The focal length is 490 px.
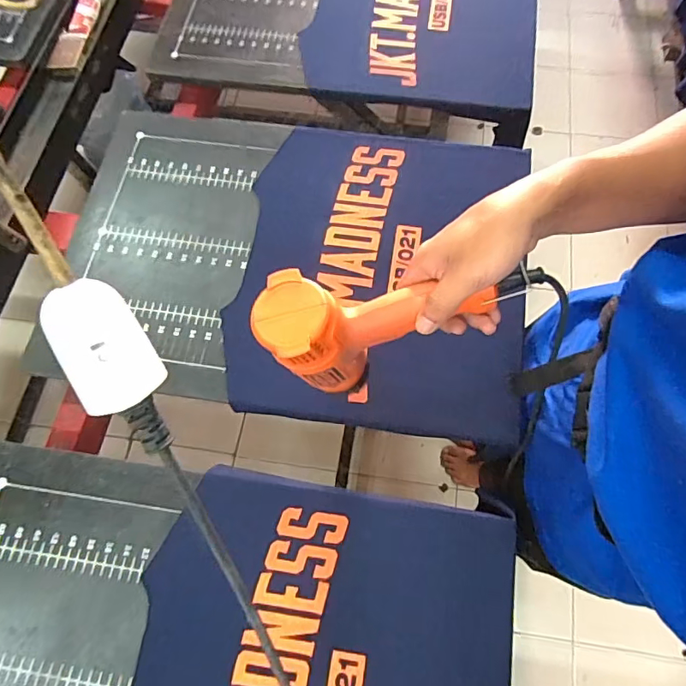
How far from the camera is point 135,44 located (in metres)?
1.476

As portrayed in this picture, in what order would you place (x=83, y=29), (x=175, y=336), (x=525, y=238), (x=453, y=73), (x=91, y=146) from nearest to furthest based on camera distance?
(x=525, y=238), (x=175, y=336), (x=453, y=73), (x=83, y=29), (x=91, y=146)

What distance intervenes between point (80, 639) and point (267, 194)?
0.544 metres

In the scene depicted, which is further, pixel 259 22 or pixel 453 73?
pixel 259 22

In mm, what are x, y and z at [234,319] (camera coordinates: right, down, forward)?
(-133, -32, 625)

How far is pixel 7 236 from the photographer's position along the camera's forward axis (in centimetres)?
65.2

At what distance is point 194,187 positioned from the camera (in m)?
0.689

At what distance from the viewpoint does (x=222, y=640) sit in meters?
0.532

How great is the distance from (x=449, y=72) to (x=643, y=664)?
139.3cm

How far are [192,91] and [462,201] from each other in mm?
488

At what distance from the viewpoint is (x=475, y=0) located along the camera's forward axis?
766 mm

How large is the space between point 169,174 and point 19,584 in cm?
51.6

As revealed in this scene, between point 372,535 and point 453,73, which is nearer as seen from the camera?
point 372,535

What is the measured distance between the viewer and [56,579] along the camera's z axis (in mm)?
564

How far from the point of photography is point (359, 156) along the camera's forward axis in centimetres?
68.6

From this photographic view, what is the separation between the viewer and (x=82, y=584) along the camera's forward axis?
560 mm

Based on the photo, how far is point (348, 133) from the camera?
68.7 cm

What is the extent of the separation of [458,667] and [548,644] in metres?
0.918

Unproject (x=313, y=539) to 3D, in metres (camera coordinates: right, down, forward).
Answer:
(-0.028, 0.204, 0.546)

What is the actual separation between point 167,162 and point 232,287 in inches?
9.13

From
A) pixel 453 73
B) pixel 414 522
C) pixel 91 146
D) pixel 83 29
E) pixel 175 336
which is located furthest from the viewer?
pixel 91 146

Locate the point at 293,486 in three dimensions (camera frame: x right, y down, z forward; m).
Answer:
(-0.051, 0.152, 0.560)

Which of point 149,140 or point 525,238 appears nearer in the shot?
point 525,238
